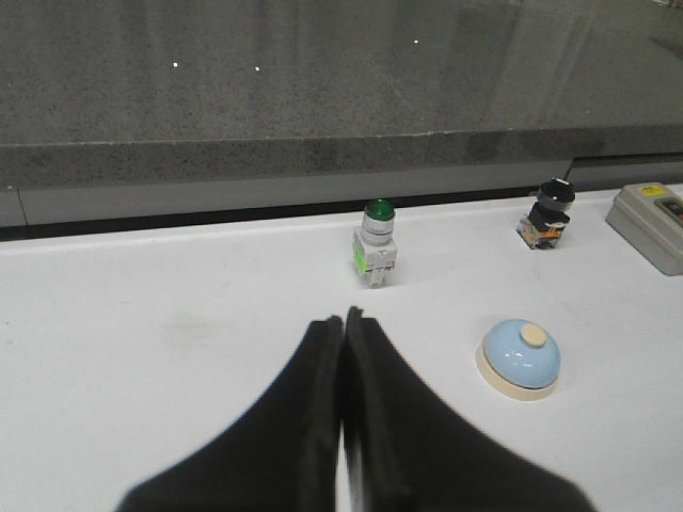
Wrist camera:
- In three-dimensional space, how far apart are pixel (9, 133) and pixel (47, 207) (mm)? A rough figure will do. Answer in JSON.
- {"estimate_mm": 71}
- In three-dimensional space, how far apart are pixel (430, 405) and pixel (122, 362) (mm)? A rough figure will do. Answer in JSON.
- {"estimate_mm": 353}
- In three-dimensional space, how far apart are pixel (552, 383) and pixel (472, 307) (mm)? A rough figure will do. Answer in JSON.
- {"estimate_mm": 94}
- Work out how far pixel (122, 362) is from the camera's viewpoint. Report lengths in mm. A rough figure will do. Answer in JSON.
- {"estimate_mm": 381}
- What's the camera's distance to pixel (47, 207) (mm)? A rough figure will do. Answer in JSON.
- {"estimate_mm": 458}
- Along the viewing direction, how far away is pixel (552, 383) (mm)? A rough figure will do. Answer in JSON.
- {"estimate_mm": 405}
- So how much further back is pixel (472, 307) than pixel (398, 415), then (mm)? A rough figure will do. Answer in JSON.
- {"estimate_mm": 396}
